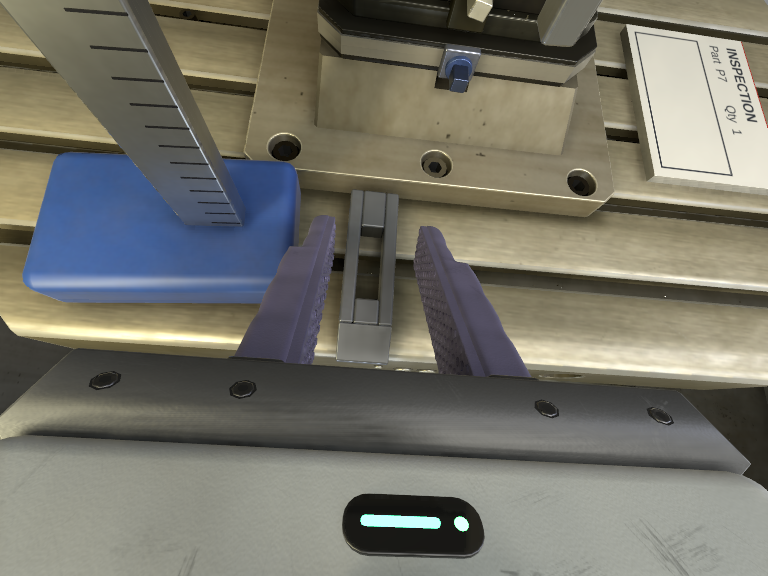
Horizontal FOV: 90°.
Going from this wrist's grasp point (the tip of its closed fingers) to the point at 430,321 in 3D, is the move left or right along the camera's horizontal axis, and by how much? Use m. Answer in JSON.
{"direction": "right", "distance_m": 0.023}

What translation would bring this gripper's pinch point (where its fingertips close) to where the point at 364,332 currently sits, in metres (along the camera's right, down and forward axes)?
(-0.006, 0.050, 0.007)

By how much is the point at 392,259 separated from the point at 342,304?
4.0 centimetres

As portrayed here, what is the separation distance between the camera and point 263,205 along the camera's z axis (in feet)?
0.68

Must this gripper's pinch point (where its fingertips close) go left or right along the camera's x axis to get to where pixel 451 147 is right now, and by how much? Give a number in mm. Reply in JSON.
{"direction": "right", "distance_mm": 48}

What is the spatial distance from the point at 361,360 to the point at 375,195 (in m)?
0.10

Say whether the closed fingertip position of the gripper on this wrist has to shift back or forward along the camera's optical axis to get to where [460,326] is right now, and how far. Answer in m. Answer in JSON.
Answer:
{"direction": "back", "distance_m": 0.087}

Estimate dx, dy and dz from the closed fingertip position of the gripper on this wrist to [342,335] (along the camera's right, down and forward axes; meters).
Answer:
(-0.019, 0.051, 0.007)

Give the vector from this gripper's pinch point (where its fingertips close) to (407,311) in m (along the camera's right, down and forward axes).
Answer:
(0.019, 0.039, 0.028)

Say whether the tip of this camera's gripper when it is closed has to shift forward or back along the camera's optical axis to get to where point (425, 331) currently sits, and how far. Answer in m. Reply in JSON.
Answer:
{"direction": "forward", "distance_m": 0.025}

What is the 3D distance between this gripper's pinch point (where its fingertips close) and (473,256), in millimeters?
77

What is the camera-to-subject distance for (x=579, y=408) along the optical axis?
7.7cm

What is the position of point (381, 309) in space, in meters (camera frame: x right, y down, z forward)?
(-0.001, 0.012, 0.217)

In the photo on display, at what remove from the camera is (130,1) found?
0.305 ft

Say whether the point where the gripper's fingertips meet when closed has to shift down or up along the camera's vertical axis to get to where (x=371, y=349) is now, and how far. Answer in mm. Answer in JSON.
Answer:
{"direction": "down", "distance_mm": 59}

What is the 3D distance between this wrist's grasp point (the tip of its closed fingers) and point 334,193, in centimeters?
6.7

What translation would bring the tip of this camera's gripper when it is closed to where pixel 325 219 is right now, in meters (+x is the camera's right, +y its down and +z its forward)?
(-0.025, -0.009, -0.016)

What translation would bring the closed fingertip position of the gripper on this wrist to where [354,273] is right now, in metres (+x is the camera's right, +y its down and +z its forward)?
(-0.013, 0.016, 0.015)

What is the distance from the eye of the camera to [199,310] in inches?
8.73

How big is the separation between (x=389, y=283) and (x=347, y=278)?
24 millimetres
